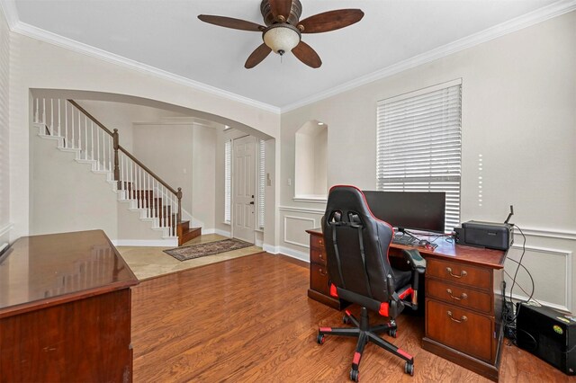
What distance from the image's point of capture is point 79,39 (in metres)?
2.36

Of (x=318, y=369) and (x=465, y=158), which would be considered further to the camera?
(x=465, y=158)

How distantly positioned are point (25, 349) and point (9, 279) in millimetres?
426

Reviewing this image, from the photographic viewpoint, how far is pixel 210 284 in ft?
9.93

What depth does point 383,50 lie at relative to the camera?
2.55m

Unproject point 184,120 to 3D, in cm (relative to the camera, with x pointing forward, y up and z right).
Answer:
(623, 187, -269)

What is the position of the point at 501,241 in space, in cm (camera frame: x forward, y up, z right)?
(179, -37, 160)

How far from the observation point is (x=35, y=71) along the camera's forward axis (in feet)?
7.41

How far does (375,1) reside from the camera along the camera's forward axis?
1.86m

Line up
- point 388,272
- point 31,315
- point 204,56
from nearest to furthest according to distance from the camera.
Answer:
1. point 31,315
2. point 388,272
3. point 204,56

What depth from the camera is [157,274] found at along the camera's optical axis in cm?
334

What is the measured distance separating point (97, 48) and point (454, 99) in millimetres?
3756

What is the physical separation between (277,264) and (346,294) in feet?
7.23

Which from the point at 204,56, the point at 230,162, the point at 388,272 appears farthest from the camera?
the point at 230,162

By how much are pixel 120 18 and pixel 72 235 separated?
190 centimetres

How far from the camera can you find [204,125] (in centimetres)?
644

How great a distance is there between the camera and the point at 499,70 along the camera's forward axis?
7.19ft

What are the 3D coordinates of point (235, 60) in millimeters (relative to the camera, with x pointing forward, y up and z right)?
(2721, 1492, -600)

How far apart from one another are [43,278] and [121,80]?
2.47 meters

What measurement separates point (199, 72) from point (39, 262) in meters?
2.54

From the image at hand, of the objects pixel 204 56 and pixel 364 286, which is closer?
pixel 364 286

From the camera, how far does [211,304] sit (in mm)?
2527

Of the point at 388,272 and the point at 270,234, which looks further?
the point at 270,234
